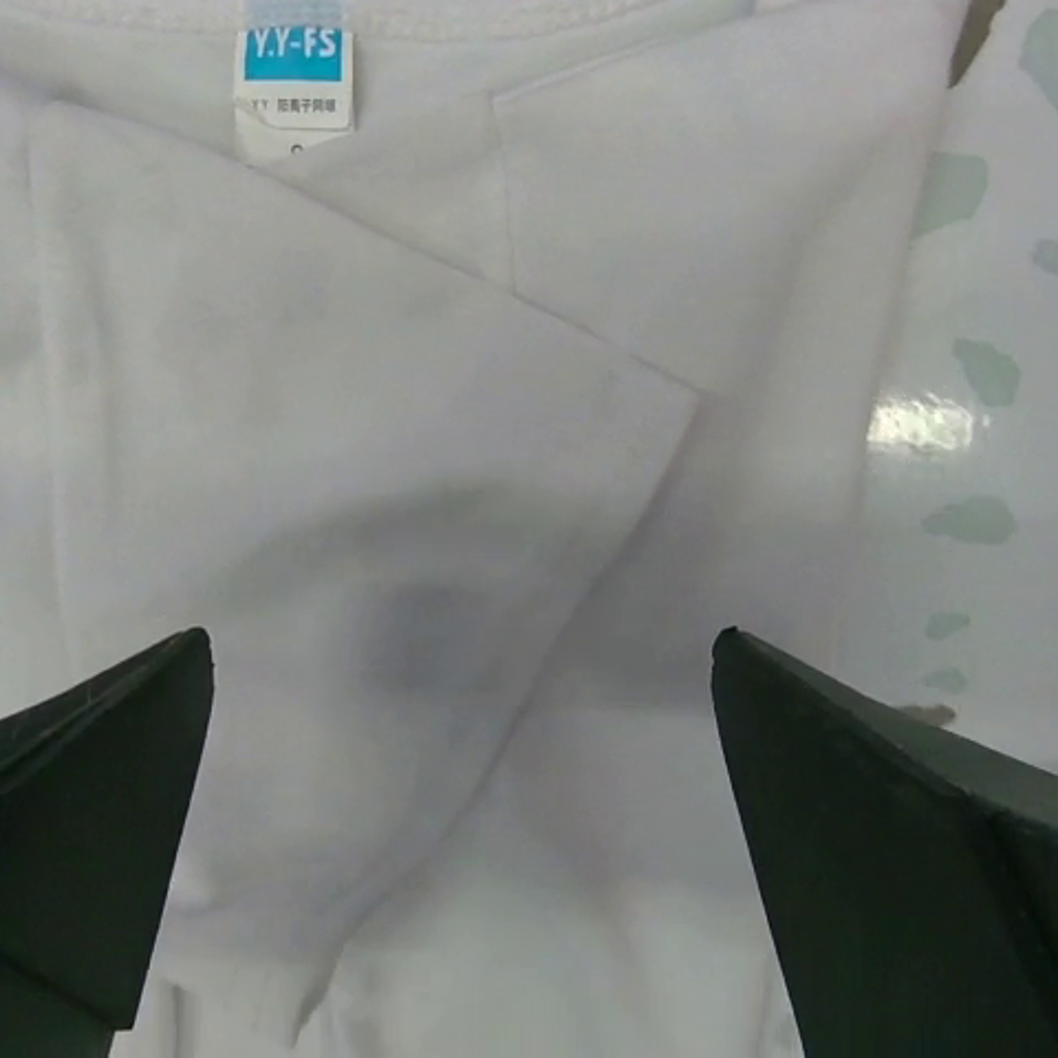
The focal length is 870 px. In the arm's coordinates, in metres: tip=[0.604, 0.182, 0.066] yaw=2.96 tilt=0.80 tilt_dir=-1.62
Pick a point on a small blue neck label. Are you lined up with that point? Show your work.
Small blue neck label: at (281, 54)
Where the gripper would land if lowered vertically: (486, 609)
Offset right in the picture ≈ -0.041 m
Offset up in the picture ≈ 0.116 m
Picture right, in the arm's axes = (cos(yaw), sin(yaw)) = (cos(2.96), sin(2.96)) = (-0.984, 0.181)
Picture up, in the arm's axes = (-sin(yaw), cos(yaw)) = (-0.181, -0.984)
Move = offset right × picture right + offset up × picture up = -0.041 × (-0.984, 0.181) + 0.116 × (-0.181, -0.984) = (0.019, -0.122) m
Target = tip + move = (0.604, 0.182) + (0.019, -0.122) = (0.623, 0.060) m
Distance to move = √(0.019² + (-0.122)²) = 0.123 m
Lined up (within 0.02 m)? 0.123 ≥ 0.02, so no
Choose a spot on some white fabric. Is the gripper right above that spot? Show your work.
White fabric: at (104, 386)
Where the gripper would land if lowered vertically: (486, 609)
Offset right in the picture ≈ -0.084 m
Offset up in the picture ≈ 0.049 m
Picture right, in the arm's axes = (cos(yaw), sin(yaw)) = (cos(2.96), sin(2.96)) = (-0.984, 0.181)
Picture up, in the arm's axes = (-sin(yaw), cos(yaw)) = (-0.181, -0.984)
Move = offset right × picture right + offset up × picture up = -0.084 × (-0.984, 0.181) + 0.049 × (-0.181, -0.984) = (0.074, -0.063) m
Target = tip + move = (0.604, 0.182) + (0.074, -0.063) = (0.678, 0.119) m
Distance to move = √(0.074² + (-0.063)²) = 0.097 m
Lined up (within 0.02 m)? 0.097 ≥ 0.02, so no
